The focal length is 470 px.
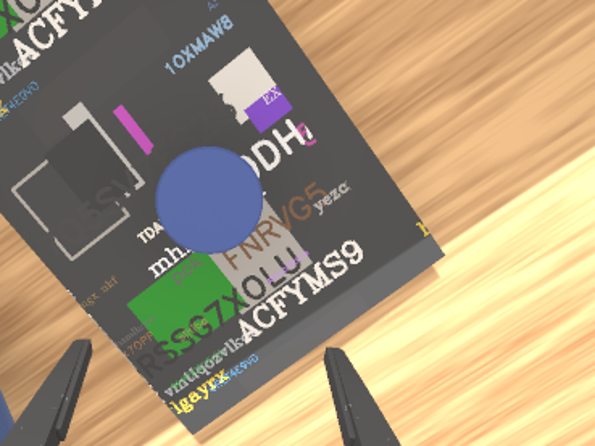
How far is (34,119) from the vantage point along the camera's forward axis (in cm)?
19.1

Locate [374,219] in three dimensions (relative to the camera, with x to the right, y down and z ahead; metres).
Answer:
(0.034, -0.001, 0.225)

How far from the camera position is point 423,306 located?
250 mm

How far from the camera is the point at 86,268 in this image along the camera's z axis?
0.203 meters

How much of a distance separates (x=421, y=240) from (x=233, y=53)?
0.393 feet

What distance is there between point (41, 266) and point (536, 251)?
0.804 ft

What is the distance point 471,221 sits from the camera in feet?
0.814

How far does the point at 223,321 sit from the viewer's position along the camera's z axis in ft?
0.717

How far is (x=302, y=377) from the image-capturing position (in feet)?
0.801

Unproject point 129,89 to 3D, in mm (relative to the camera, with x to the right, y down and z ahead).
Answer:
(-73, -58, 197)

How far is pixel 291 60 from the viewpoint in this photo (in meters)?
0.209

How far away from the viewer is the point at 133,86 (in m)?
0.197
